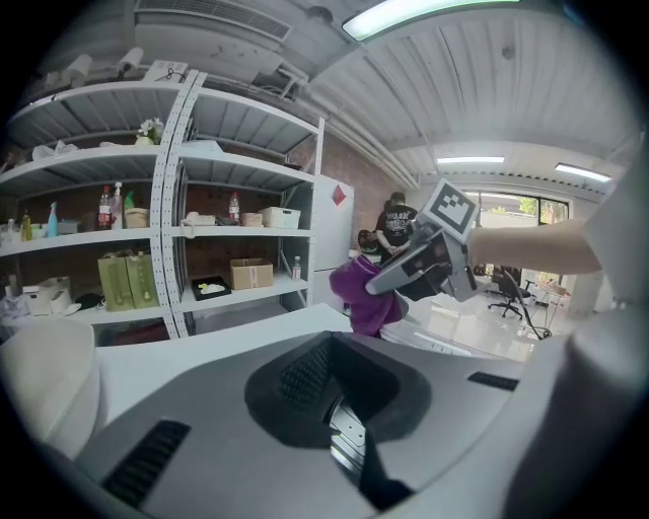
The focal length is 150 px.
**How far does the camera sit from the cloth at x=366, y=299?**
22 cm

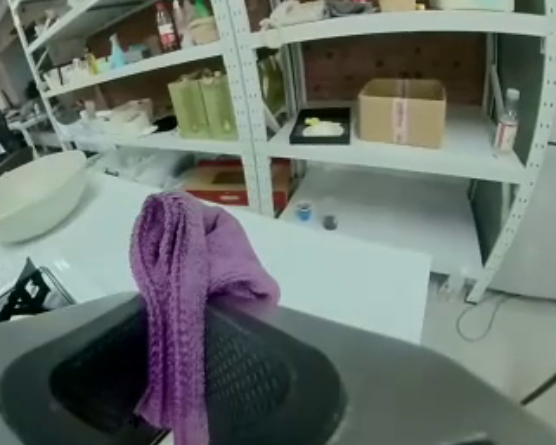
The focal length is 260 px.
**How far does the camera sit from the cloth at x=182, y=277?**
9 cm

